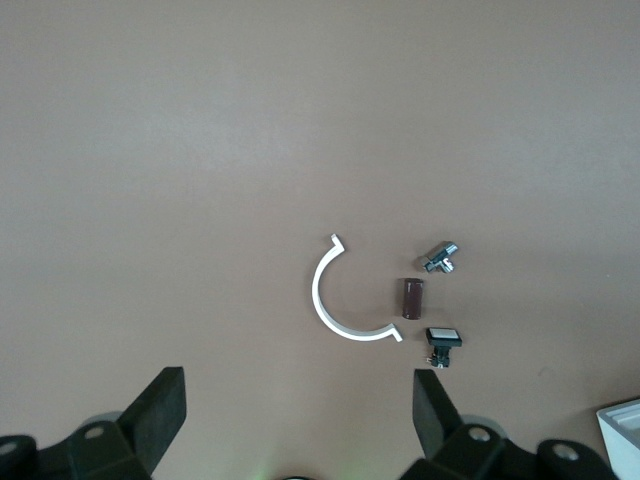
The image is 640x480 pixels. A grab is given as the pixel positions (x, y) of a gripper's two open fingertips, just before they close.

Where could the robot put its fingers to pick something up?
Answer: [[430, 246], [453, 274]]

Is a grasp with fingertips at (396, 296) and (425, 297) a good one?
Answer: Yes

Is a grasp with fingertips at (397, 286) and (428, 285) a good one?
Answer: Yes

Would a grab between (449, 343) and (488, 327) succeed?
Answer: No

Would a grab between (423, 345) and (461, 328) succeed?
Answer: Yes

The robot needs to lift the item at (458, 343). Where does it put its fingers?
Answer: [[422, 346], [465, 339]]

